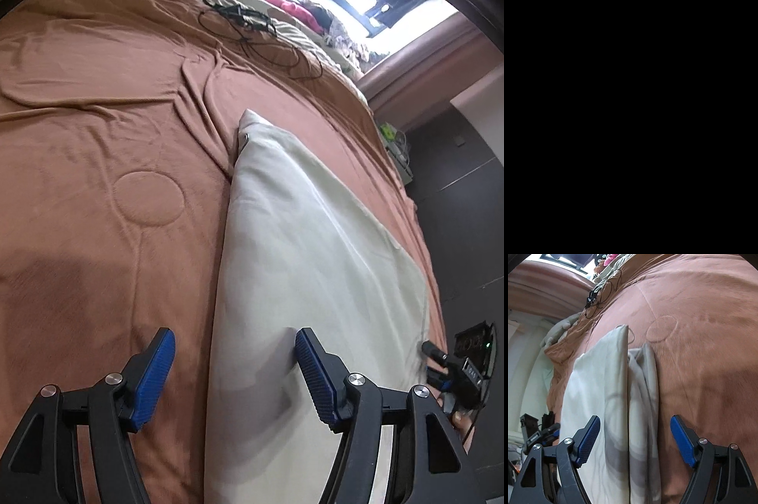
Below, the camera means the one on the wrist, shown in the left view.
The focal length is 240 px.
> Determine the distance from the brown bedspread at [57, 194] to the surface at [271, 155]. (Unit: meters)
0.177 m
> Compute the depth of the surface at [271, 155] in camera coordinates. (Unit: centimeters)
20.3 cm
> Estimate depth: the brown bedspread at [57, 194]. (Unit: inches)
4.5 in
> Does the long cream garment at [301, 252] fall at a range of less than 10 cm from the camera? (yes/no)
no
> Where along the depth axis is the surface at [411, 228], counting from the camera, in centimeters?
56.8 cm
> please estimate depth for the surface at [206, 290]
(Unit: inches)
6.1 in
